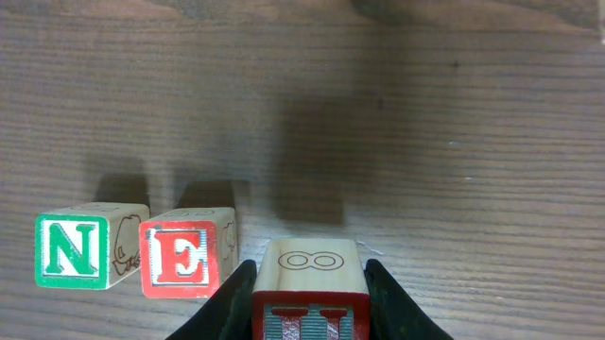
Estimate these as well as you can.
the point at (156,80) z-depth - 0.143 metres
the point at (346,281) z-depth - 0.080 metres
the point at (574,291) z-depth - 0.141 metres
the point at (283,63) z-depth - 0.141 metres
